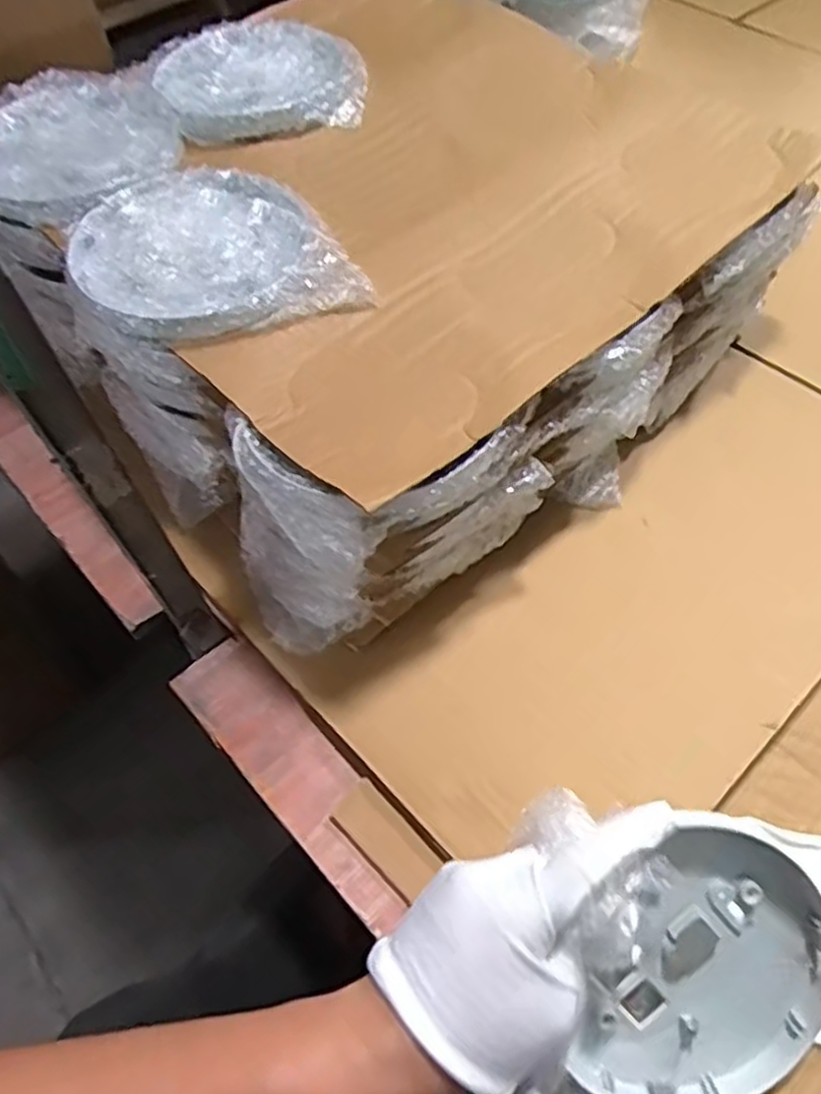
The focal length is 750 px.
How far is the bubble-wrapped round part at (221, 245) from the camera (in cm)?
43.9
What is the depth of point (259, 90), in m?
0.529
